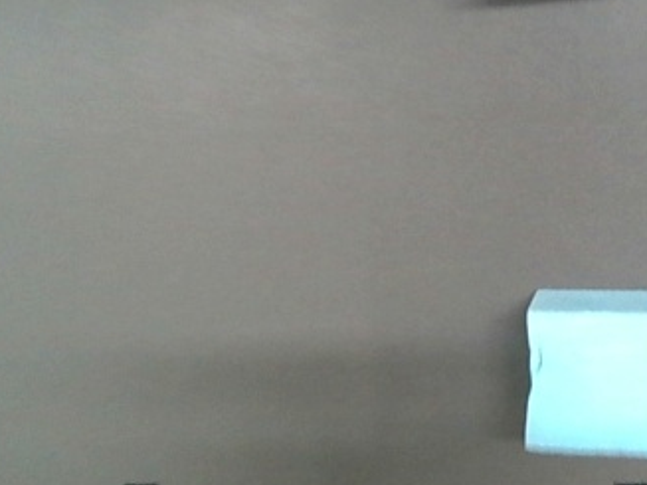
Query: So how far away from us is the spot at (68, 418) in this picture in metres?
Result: about 0.480 metres
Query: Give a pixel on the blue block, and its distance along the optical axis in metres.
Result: (594, 375), 0.310 metres
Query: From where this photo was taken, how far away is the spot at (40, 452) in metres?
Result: about 0.490 metres
